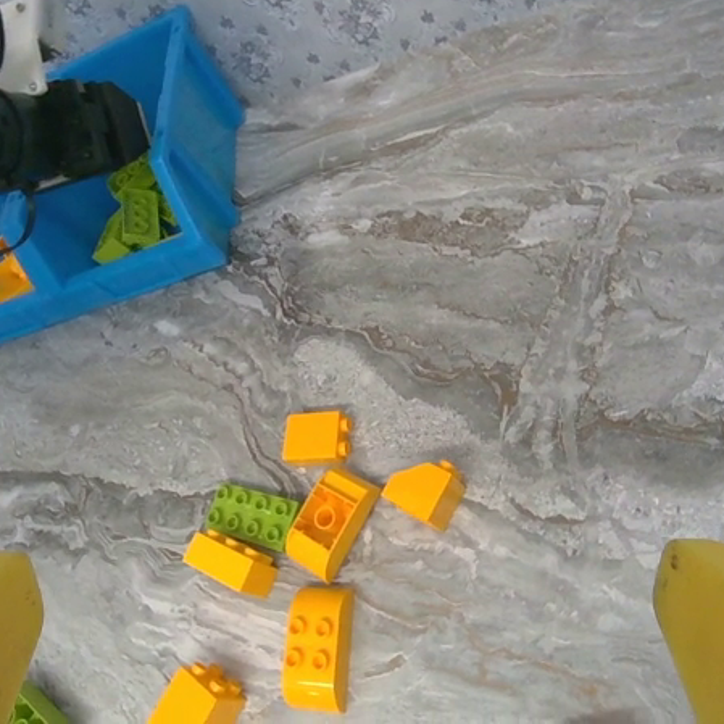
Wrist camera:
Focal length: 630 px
From the current fingertip position, the orange lego @ (315,671) is reached by moving one centimetre to the left, twenty-three centimetres down and sixteen centimetres forward.
To reach the green lego @ (250,515), the hand has to go left.
The forward distance from the fingertips along the tool axis to the green lego @ (250,515) is twenty-five centimetres.
